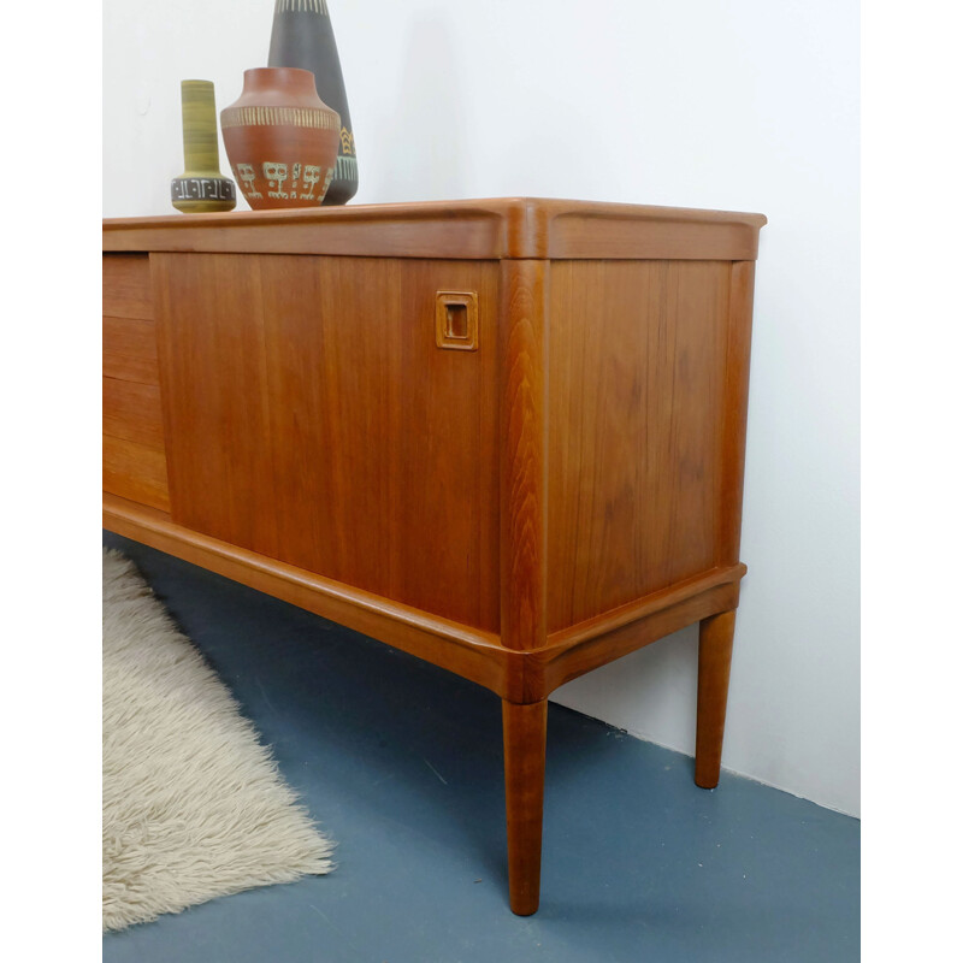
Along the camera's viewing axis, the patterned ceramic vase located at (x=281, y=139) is one hundred ninety-nine centimetres out.
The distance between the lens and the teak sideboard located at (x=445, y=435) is one hundred seventy-four centimetres.
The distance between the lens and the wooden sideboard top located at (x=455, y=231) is one hundred sixty-six centimetres.
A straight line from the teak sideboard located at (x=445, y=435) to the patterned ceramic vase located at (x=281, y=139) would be fifty-three centimetres long.
